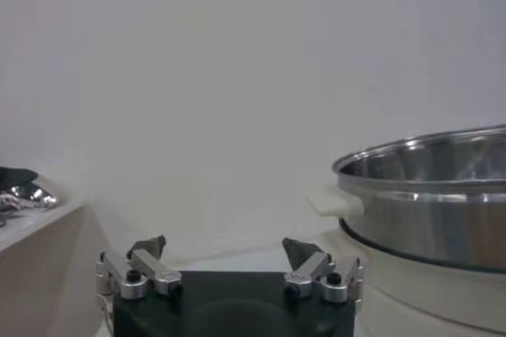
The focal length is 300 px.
Report the longest visible dimension of the handle near column 332, row 202.
Answer:
0.066 m
